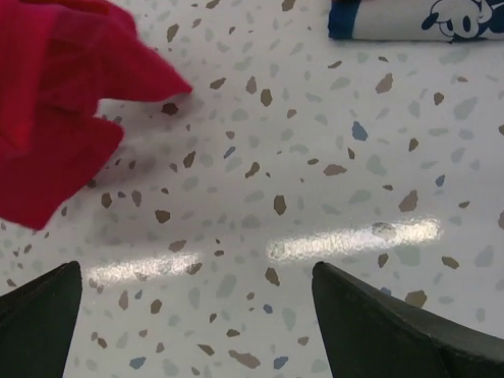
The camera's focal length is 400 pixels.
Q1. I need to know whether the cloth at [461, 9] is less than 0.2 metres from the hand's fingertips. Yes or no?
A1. No

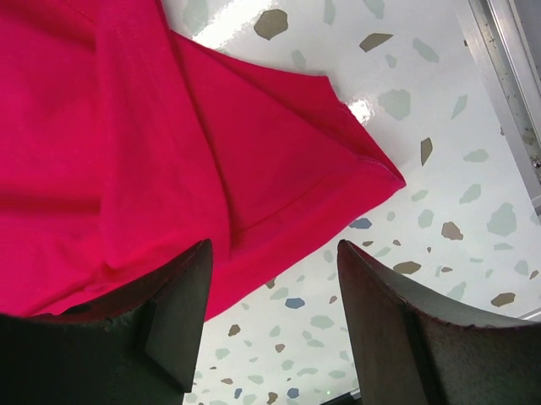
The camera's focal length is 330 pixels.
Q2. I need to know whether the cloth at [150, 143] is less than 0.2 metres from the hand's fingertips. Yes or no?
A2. Yes

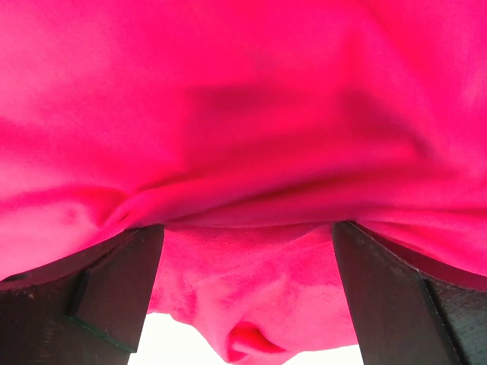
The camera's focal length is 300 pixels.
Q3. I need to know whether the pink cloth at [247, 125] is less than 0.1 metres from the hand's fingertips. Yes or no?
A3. Yes

